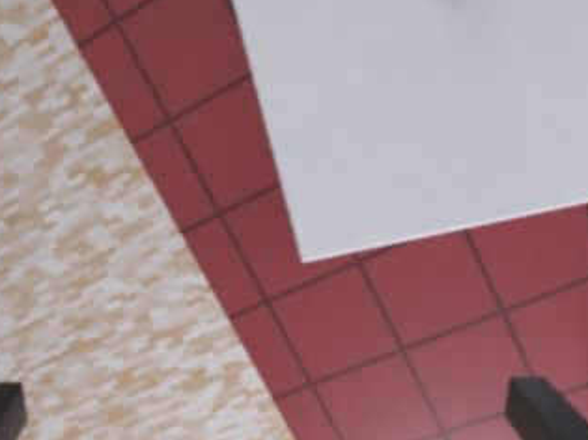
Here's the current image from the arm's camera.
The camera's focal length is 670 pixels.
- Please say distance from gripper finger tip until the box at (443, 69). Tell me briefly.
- roughly 0.098 m
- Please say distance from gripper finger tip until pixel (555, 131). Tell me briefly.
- roughly 0.104 m
